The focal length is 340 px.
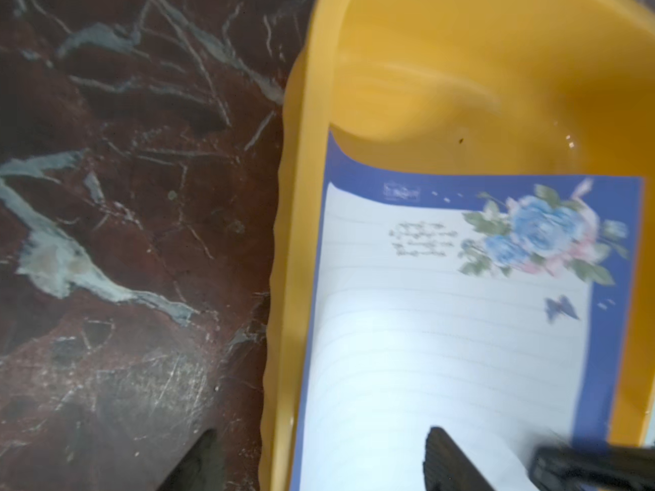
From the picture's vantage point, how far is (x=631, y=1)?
0.462 ft

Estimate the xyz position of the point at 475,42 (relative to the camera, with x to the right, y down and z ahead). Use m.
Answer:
(0.070, -0.091, 0.163)

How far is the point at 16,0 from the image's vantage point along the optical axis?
0.112 metres

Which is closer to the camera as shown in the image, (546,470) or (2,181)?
(2,181)

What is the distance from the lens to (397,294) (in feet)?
0.506

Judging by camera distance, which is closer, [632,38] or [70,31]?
[70,31]

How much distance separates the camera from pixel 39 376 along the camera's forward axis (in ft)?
0.427

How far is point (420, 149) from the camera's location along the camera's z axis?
18.8 cm

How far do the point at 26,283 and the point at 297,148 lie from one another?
0.116 metres

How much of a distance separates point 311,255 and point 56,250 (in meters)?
0.103

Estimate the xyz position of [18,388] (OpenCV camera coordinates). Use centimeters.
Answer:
(-11.9, 5.2, 12.8)

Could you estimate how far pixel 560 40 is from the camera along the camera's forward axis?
15.7cm

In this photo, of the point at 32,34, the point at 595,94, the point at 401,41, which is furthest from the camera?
the point at 595,94

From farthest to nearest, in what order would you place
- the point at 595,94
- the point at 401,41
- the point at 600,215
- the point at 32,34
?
the point at 595,94, the point at 401,41, the point at 600,215, the point at 32,34

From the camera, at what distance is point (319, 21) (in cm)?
8.7

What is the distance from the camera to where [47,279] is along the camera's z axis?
12.7 centimetres

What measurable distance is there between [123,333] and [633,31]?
249 millimetres

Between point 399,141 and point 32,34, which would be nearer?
point 32,34

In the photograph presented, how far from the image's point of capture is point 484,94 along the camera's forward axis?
0.199m

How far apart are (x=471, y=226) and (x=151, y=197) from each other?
0.136 m

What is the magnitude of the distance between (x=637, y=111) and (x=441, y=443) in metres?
0.223

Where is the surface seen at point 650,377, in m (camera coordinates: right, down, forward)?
(0.196, 0.075, 0.207)

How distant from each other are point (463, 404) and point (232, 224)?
0.128m
